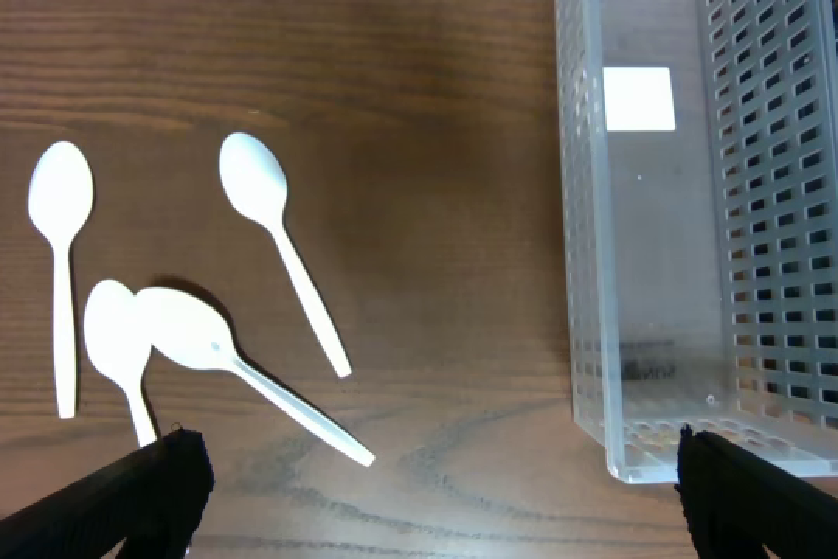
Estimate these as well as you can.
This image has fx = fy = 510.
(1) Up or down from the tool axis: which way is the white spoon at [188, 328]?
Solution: down
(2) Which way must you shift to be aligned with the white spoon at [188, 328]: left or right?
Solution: left
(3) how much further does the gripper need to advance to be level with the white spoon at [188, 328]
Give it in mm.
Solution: 186
